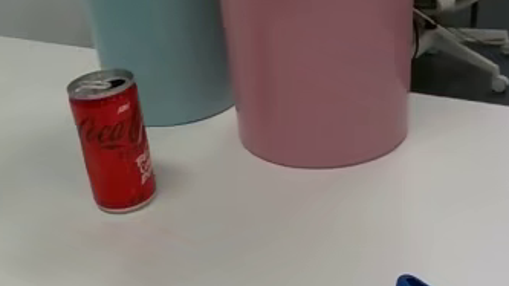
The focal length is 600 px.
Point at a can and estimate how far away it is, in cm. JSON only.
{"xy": [109, 120], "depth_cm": 43.9}
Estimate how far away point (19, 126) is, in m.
0.662
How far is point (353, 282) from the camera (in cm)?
36.8
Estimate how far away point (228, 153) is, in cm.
53.4
